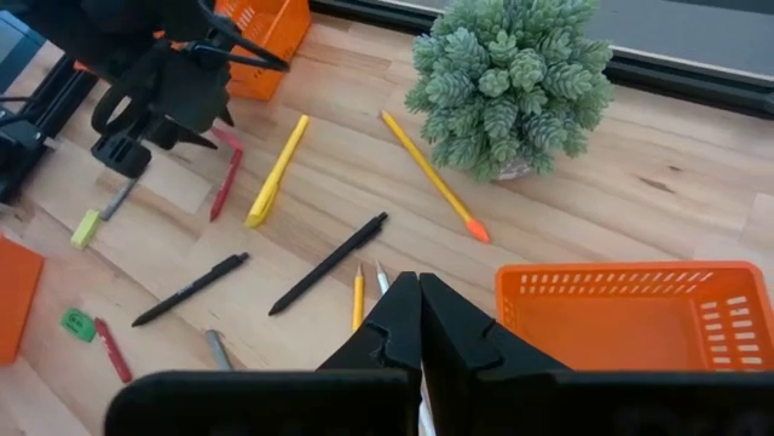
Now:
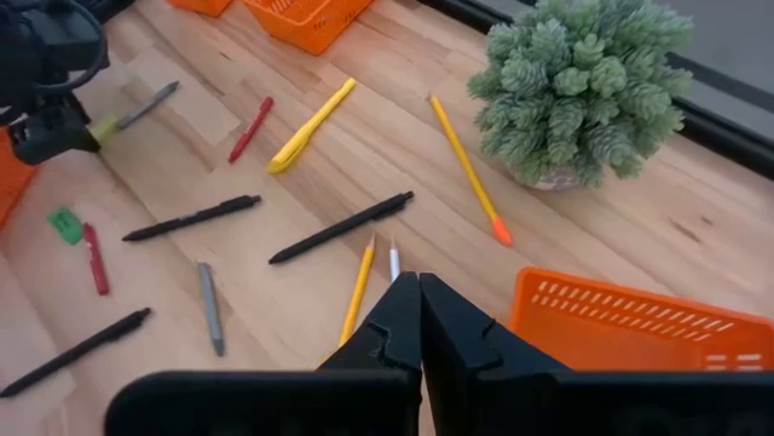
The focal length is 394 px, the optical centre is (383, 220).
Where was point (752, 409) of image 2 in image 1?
on the gripper
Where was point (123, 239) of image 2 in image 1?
[133, 325]
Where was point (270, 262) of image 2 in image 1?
[270, 314]
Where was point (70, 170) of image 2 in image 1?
[70, 271]
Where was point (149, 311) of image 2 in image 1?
hidden
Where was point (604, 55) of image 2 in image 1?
[518, 48]
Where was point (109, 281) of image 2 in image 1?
[130, 368]
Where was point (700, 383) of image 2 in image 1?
on the gripper
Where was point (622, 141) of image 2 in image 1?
[557, 127]
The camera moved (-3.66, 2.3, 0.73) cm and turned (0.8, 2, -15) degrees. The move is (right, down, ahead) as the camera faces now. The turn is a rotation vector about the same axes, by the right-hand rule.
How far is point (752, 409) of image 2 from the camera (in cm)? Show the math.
In image 1: it moves with the camera, so can't triangulate
Estimated depth ≈ 3.6 cm
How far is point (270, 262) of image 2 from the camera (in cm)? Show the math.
In image 1: (270, 314)
Lens distortion: small
With the camera's turn undone = (270, 314) rotated by (-0.8, -2, 15) degrees = (233, 286)
Shift in x = 233 - 270 = -37 px
Pixels from centre = 233 - 383 = -150 px
Depth = (focal length × move right - pixels from centre × move ahead) / shift = (394 × (-3.66) - (-150) × 0.73) / (-37) = (-1442.04 - (-109.5)) / (-37) = -1332.54 / (-37) = 36.0 cm
